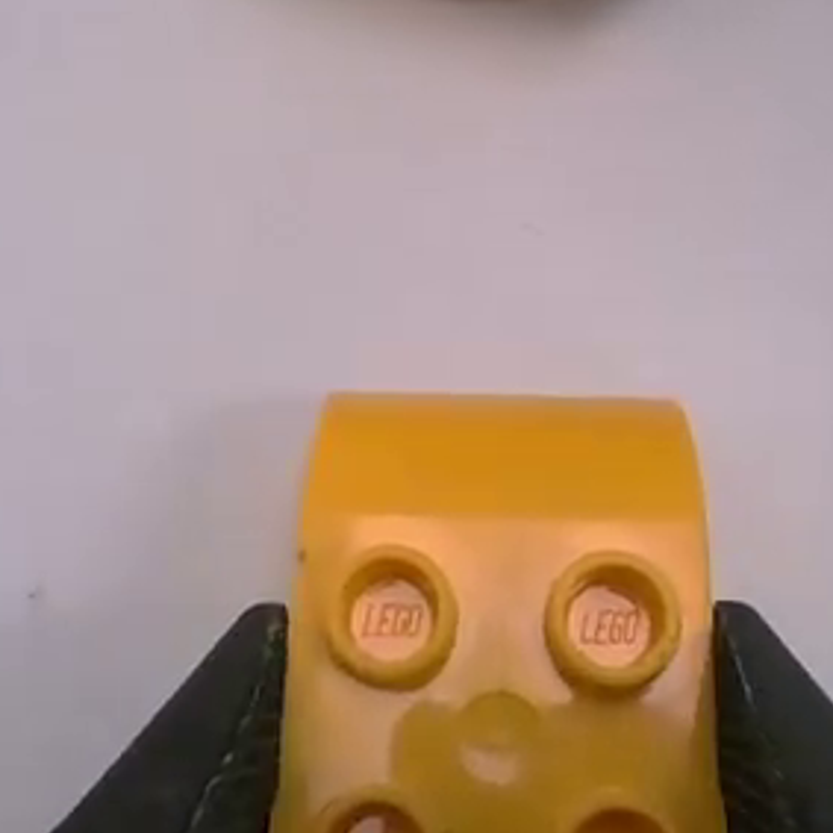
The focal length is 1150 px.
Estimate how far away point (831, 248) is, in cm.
12.4
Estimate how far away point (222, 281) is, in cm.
12.2
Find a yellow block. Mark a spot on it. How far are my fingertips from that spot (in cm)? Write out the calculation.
Where the fingertips would meet: at (481, 675), depth ~ 9.5 cm
Yellow block: at (498, 760), depth ~ 8.0 cm
Ahead = object depth - fingertip depth = 8.0 - 9.5 = -1.5 cm
Right of the fingertips ~ 0.1 cm
Down from the fingertips ~ 0.1 cm
Distance = sqrt(ahead**2 + right**2 + down**2) = sqrt((-1.5)**2 + 0.1**2 + 0.1**2) = 1.5 cm
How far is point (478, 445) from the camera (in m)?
0.093
